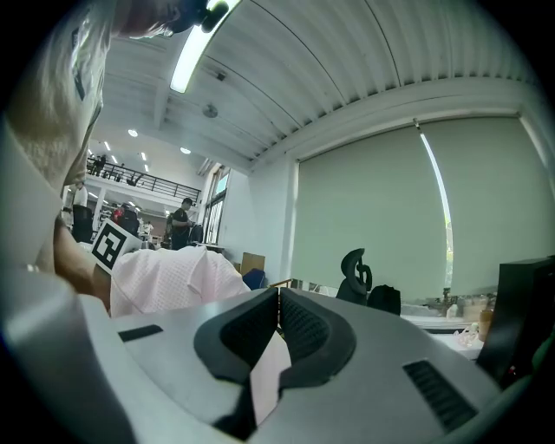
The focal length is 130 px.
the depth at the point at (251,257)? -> 7.2 ft
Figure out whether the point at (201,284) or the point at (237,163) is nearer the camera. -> The point at (201,284)
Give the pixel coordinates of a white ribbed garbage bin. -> I don't see a white ribbed garbage bin.
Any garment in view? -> Yes
